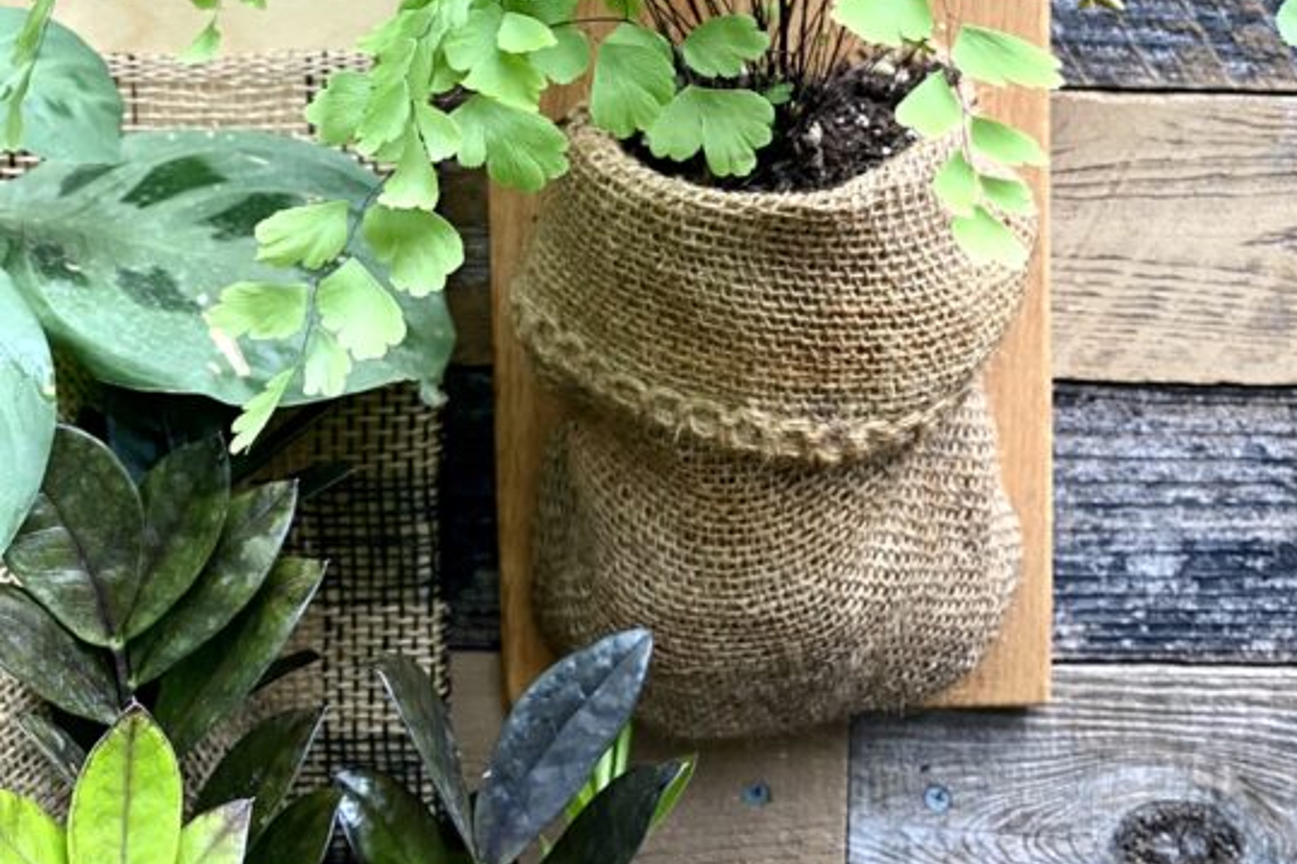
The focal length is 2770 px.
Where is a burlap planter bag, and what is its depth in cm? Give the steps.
Location: (768, 439)
Opposite edges: (581, 121), (845, 713)
Apparent size = sqrt((845 - 581)**2 + (713 - 121)**2) = 648 px
Physical size ~ 18.0 cm
Depth = focal length * physical size / apparent size = 2770 * 18.0 / 648 = 76.9 cm
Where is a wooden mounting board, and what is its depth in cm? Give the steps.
Location: (1004, 376)
Opposite edges: (506, 665), (1047, 131)
Apparent size = sqrt((1047 - 506)**2 + (665 - 131)**2) = 760 px
Physical size ~ 23.2 cm
Depth = focal length * physical size / apparent size = 2770 * 23.2 / 760 = 84.6 cm
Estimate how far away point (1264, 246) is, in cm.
87.0
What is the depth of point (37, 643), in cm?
72.9
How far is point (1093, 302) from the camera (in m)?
0.871
